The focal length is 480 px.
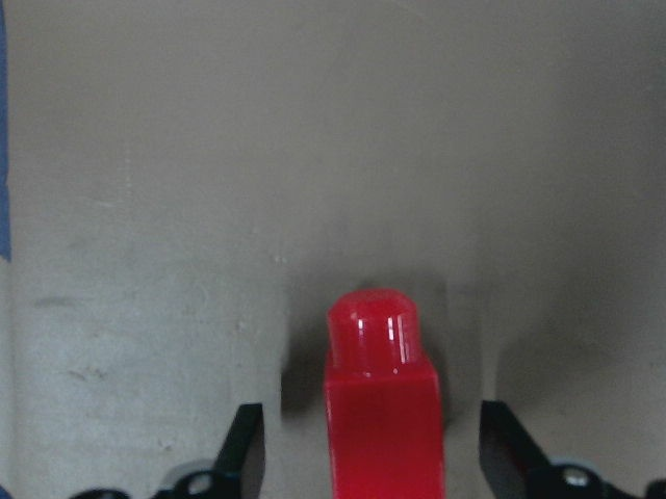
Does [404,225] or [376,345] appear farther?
[404,225]

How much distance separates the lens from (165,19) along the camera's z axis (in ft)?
0.503

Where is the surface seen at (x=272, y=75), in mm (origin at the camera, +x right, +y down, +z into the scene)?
(-20, -56, 154)

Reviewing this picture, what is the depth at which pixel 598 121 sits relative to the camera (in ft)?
0.506

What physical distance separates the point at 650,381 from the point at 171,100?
0.183 metres

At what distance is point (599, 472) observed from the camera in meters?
0.164

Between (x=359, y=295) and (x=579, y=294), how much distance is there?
2.90 inches

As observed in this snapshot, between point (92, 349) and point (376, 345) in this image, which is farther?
point (92, 349)

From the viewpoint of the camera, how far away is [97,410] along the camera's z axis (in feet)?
0.541

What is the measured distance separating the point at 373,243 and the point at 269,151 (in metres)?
0.045

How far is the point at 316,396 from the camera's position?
16.3 cm

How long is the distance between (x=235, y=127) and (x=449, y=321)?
3.72 inches

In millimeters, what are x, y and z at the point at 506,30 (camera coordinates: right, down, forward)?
(54, -69, 152)

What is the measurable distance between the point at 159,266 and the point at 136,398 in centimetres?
4.6

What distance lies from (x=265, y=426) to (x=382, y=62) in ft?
0.414

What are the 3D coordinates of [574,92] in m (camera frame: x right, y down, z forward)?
(0.076, -0.050, 0.154)

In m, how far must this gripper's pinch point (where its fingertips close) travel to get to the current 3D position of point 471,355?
0.041

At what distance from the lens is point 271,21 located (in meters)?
0.153

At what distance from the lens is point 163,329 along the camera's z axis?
16.2cm

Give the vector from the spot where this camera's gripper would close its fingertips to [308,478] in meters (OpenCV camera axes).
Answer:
(-0.021, 0.021, 0.006)

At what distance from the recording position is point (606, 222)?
0.515 feet

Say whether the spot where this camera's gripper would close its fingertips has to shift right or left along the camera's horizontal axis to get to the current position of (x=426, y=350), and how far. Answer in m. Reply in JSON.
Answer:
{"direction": "right", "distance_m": 0.019}

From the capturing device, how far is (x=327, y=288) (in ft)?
0.526

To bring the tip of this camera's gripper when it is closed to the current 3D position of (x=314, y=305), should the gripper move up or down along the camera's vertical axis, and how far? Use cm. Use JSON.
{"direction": "up", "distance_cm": 3.9}
